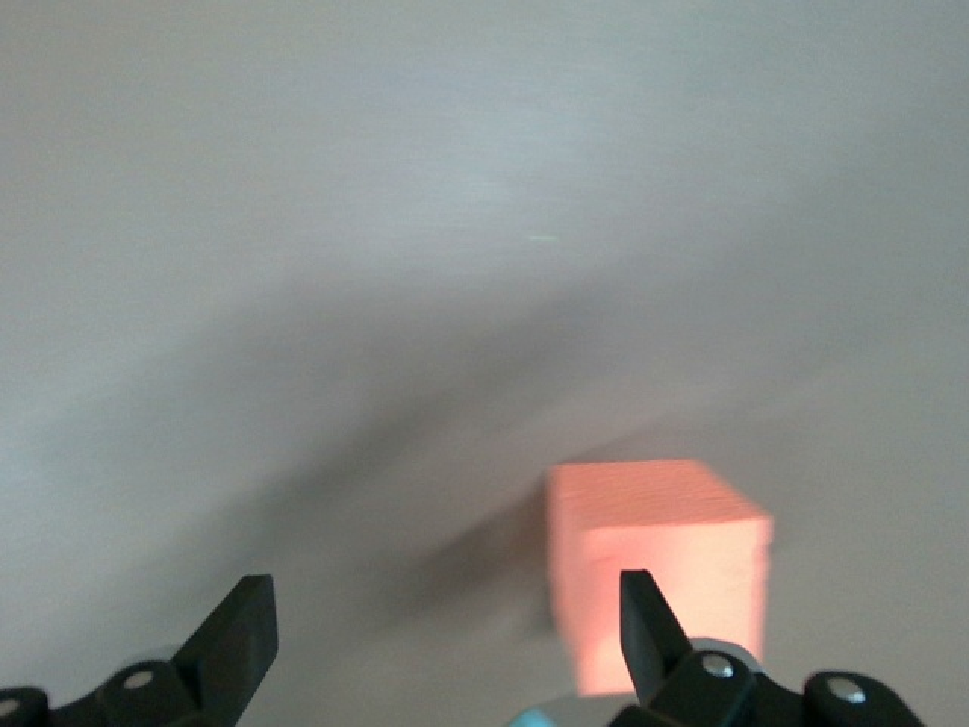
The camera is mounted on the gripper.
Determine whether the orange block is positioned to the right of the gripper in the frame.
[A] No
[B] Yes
B
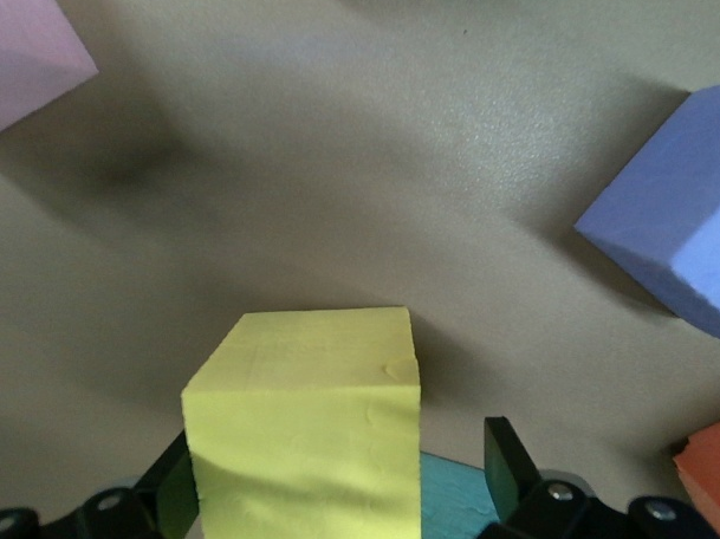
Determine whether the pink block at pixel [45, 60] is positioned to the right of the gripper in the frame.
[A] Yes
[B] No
B
